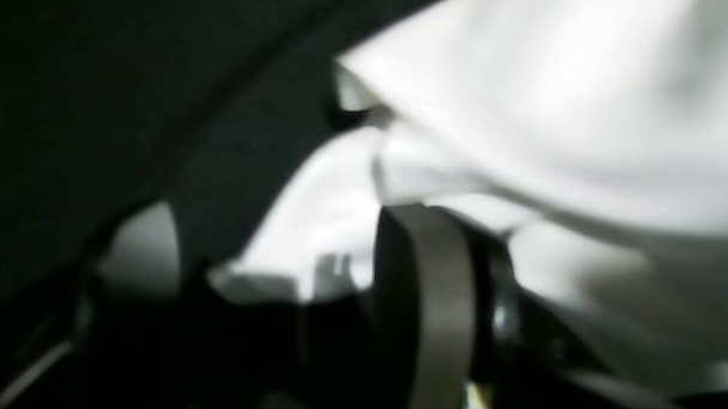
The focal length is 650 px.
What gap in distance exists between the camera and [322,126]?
0.851 feet

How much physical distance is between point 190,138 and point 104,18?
7.4 centimetres

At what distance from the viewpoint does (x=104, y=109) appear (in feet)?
0.90

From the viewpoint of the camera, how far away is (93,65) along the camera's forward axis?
281mm

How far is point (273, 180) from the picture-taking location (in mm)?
254

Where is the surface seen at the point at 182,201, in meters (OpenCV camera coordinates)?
(-0.073, -0.001, 0.256)

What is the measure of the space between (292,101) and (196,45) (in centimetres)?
5.1

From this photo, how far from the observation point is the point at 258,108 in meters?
0.27

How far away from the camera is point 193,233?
25.1 cm

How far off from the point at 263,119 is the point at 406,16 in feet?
0.23

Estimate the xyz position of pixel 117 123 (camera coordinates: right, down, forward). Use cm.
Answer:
(-10.5, -3.4, 27.0)

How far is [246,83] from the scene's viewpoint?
270 millimetres

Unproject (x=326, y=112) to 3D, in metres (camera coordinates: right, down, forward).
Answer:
(-0.016, -0.035, 0.261)

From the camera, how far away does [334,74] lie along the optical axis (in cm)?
26.6

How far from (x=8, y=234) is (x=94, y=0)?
0.365ft

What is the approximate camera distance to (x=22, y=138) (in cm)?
27.2
